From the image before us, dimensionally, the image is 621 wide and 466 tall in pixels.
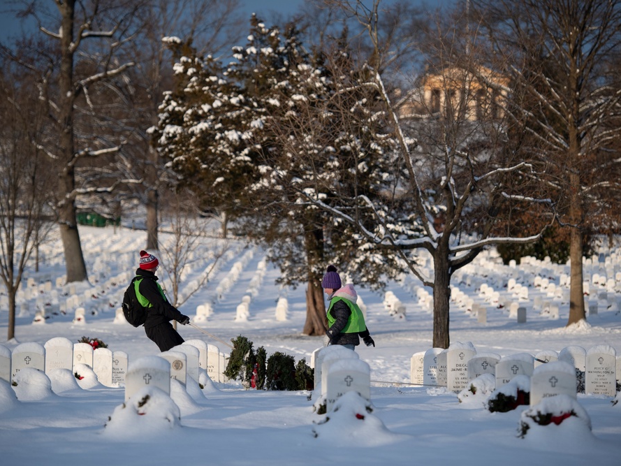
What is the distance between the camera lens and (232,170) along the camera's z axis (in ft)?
120

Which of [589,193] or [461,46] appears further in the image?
[589,193]

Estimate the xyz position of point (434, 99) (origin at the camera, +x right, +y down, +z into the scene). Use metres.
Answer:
(2.33, -2.51, 27.87)

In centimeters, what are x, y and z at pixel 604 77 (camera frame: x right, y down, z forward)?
(794, -421, 3992)

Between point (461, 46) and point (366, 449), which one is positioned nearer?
point (366, 449)

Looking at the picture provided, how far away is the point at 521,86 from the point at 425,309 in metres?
20.4

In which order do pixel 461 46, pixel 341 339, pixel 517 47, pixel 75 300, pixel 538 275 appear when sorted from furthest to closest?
pixel 538 275 > pixel 75 300 > pixel 517 47 > pixel 461 46 > pixel 341 339

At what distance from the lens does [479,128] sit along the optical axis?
2971 cm

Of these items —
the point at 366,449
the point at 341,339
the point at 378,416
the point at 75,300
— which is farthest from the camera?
the point at 75,300

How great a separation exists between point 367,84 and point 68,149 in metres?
31.4

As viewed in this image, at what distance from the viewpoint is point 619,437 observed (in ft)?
39.3

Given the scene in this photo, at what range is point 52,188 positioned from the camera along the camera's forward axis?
171 feet

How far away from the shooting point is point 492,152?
27.6m

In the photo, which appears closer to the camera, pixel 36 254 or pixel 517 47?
pixel 517 47

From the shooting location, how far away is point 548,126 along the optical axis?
38.0 m

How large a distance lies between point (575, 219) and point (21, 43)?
25721mm

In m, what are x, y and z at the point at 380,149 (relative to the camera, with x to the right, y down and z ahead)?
(1.56, -1.88, 33.12)

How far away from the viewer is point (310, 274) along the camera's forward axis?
37781mm

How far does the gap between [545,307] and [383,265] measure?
34.0 feet

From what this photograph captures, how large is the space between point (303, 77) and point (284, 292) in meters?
29.8

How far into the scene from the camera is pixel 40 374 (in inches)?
577

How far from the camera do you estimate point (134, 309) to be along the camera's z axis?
1736cm

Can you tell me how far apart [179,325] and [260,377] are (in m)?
22.9
